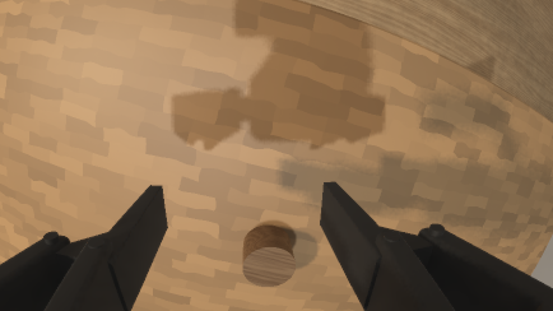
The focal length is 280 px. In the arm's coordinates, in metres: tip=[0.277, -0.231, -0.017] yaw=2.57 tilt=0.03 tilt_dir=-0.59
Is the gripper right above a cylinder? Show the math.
Cylinder: pixel (268, 256)
Where the gripper would land: (245, 153)
Offset right in the picture ≈ 0.014 m
Offset up in the picture ≈ -0.063 m
Picture right, in the arm's axes = (cos(yaw), sin(yaw)) = (cos(2.57), sin(2.57)) = (-0.841, 0.541)
Picture up, in the arm's axes = (-sin(yaw), cos(yaw)) = (-0.541, -0.841)
Move = offset right × picture right + offset up × picture up = 0.014 × (-0.841, 0.541) + (-0.063) × (-0.541, -0.841) = (0.022, 0.061) m
New position = tip + move = (0.277, -0.231) + (0.022, 0.061) = (0.299, -0.170) m
Length of the move = √(0.022² + 0.061²) = 0.065 m
Lined up (within 0.02 m)? 0.065 ≥ 0.02, so no
